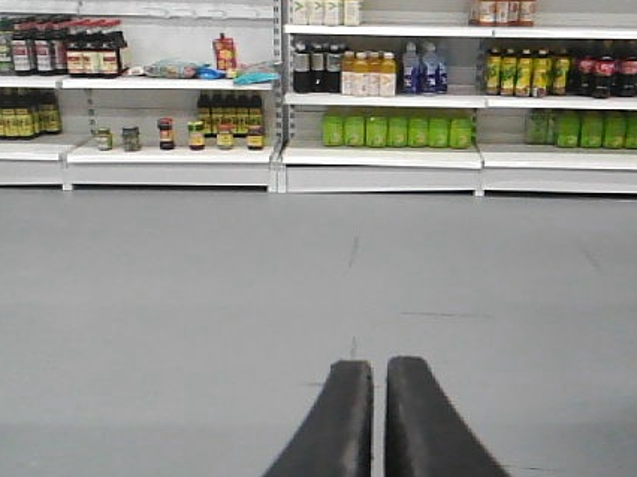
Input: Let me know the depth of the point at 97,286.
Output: About 2.43 m from the camera.
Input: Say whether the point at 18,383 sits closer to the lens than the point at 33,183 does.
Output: Yes
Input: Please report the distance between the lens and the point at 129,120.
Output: Somewhere near 3.60 m.
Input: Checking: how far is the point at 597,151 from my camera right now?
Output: 3.32 m or so.
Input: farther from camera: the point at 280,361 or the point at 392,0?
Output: The point at 392,0 is deeper.
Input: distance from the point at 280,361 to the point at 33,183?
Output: My estimate is 1.91 m.
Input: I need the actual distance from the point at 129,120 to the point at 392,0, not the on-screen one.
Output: roughly 1.36 m
